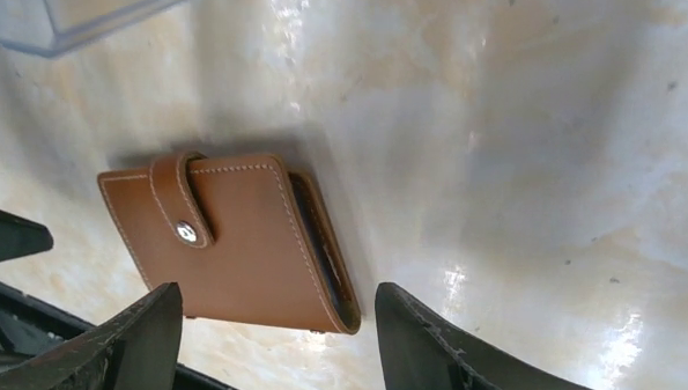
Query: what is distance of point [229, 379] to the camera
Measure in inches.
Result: 10.9
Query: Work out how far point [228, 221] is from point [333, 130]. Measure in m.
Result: 0.053
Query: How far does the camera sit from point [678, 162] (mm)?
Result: 126
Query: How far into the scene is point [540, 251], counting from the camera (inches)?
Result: 6.0
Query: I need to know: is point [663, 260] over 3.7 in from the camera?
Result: Yes.
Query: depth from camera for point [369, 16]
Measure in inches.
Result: 5.4
